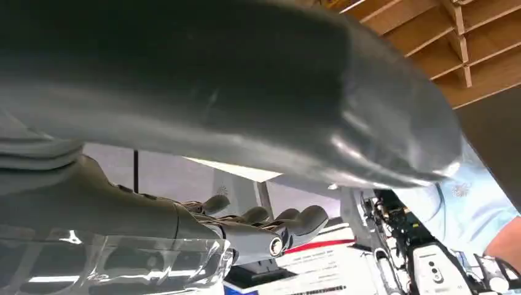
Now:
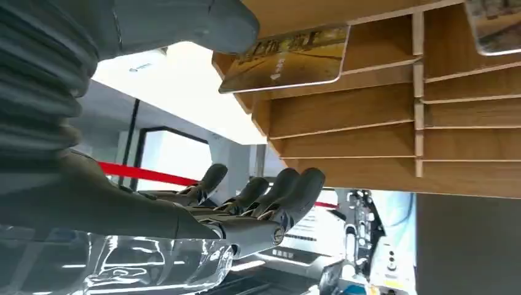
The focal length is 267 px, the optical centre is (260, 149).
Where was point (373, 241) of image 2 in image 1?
[408, 258]
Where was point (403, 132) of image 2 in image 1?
[443, 52]
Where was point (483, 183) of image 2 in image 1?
out of view
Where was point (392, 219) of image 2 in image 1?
[429, 211]
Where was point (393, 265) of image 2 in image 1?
[438, 276]
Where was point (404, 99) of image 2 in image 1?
[438, 17]
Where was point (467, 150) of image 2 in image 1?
[503, 41]
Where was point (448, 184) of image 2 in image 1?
[497, 82]
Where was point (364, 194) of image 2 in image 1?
[379, 213]
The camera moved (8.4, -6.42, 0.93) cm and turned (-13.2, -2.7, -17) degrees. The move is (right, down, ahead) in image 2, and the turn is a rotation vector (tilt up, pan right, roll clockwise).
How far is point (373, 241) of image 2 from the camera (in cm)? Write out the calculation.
In image 1: (408, 258)
Lens distortion: small
With the camera's turn undone = (408, 258) rotated by (13.2, 2.7, 17) degrees = (384, 231)
Parallax in x = 384 − 373 = 11 px
Pixels from centre = 384 − 260 = 124 px
Depth = (focal length × move right − pixels from centre × move ahead) ÷ parallax = (267 × 8.4 − 124 × 0.93) ÷ 11 = (2242.8 − 115.32) ÷ 11 = 2127.48 ÷ 11 = 193.4 cm
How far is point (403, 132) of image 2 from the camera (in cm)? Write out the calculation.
In image 1: (443, 52)
Lens distortion: small
With the camera's turn undone = (443, 52) rotated by (13.2, 2.7, 17) degrees = (514, 42)
Parallax in x = 514 − 403 = 111 px
Pixels from centre = 514 − 260 = 254 px
Depth = (focal length × move right − pixels from centre × move ahead) ÷ parallax = (267 × 8.4 − 254 × 0.93) ÷ 111 = (2242.8 − 236.22) ÷ 111 = 2006.58 ÷ 111 = 18.1 cm
